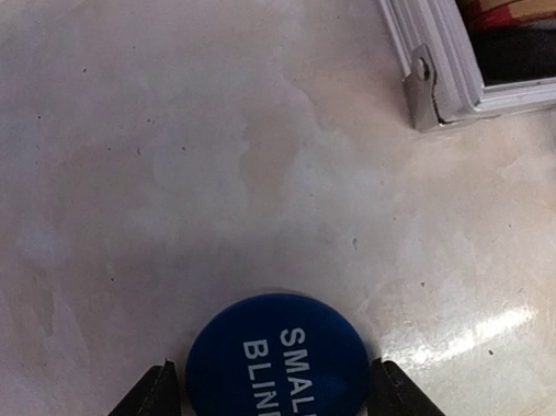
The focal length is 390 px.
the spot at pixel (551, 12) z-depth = 55 millimetres.
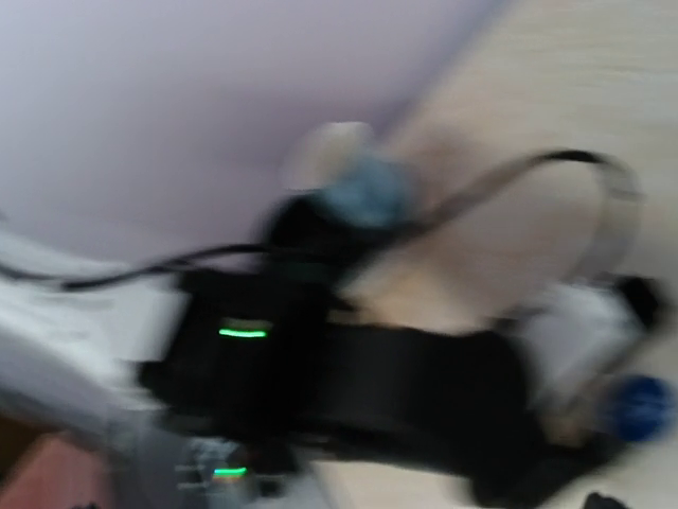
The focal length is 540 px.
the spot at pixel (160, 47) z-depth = 563 millimetres.
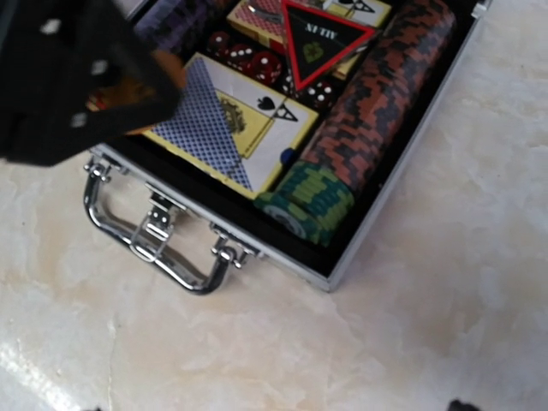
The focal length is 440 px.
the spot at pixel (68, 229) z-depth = 266 millimetres.
